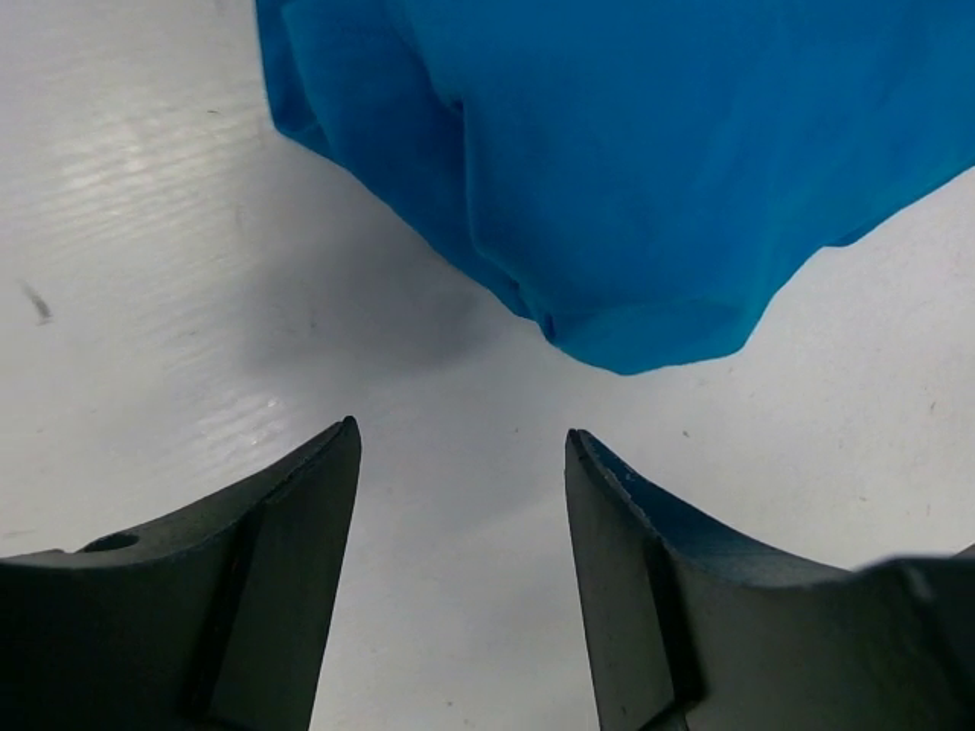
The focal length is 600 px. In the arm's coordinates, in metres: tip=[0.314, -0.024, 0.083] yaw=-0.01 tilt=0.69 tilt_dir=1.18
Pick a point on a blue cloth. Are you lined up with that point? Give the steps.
Blue cloth: pixel (631, 166)
Where the gripper would land, going straight down: (412, 369)
Error right in the image ≈ 0.040 m
Error up in the image ≈ 0.066 m
Image right, in the arm's axes = (cos(yaw), sin(yaw)) = (cos(-0.01), sin(-0.01)) = (1.000, -0.010)
Image up, in the arm's axes = (-sin(yaw), cos(yaw)) = (0.010, 1.000)
Move = error right × image right + error up × image up = 0.040 × (1.000, -0.010) + 0.066 × (0.010, 1.000) = (0.041, 0.066) m
New position = tip + move = (0.314, -0.024) + (0.041, 0.066) = (0.355, 0.042) m
Length of the move = √(0.041² + 0.066²) = 0.078 m
Lined up (within 0.02 m)? 0.078 ≥ 0.02, so no
